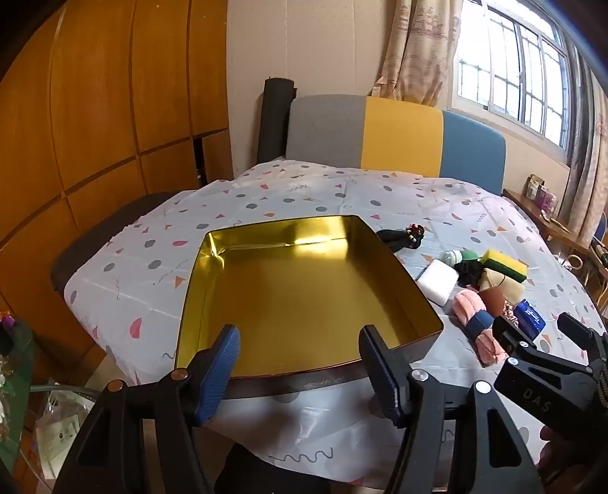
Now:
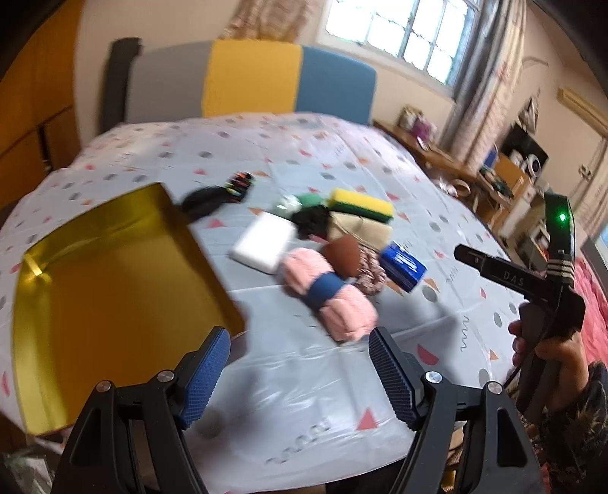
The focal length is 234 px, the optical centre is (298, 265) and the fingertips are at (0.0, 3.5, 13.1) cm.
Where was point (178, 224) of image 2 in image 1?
[379, 252]
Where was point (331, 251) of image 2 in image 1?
[485, 297]
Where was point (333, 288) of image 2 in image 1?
[489, 322]
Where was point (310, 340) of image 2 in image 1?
[466, 358]
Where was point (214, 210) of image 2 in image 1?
[398, 250]
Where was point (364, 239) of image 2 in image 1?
[504, 294]
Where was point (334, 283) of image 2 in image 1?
[489, 318]
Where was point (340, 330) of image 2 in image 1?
[489, 354]
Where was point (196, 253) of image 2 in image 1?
[400, 277]
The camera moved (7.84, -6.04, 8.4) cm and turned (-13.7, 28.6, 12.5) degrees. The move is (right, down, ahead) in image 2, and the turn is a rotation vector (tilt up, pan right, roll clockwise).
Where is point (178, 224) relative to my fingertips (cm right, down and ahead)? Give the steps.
Match in image 1: (379, 252)
Lens distortion: too large to triangulate
Depth by eye ≈ 27.3 cm
Right of the camera ≈ -15.8 cm
Down from the camera ≈ -5.4 cm
Offset = (right, down, depth) - fingertips = (-15.8, -5.4, 27.3) - (0.0, 3.5, 13.1) = (-15.8, -8.9, 14.2) cm
Between the fingers? no
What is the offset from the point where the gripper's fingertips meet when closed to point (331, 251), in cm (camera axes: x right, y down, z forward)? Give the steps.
Match in image 1: (485, 297)
Lens distortion: noticeable, but triangulation still works here
Corrected for the turn = (485, 297) rotated by (13.7, -28.6, -12.5) degrees = (337, 217)
Shift in y = 217 - 251 = -34 px
Pixels from centre = 217 - 265 = -48 px
Depth = (focal length × move down - pixels from centre × move ahead) / shift = (234 × (-6.04) - (-48) × 8.4) / (-34) = (-1413.36 - (-403.2)) / (-34) = -1010.16 / (-34) = 29.7 cm
Right of the camera = (x - centre x) × depth / focal length = (331 - 298) × 29.7 / 234 = 4.2 cm
Down from the camera = (y - centre y) × depth / focal length = (251 - 265) × 29.7 / 234 = -1.8 cm
Offset = (right, down, depth) - fingertips = (4.2, -1.8, 29.7) - (0.0, 3.5, 13.1) = (4.2, -5.3, 16.6) cm
Between the fingers? no
